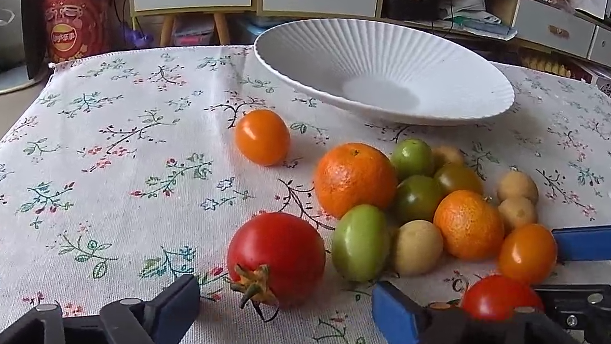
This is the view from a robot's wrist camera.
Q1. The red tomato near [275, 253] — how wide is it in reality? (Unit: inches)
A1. 1.5 inches

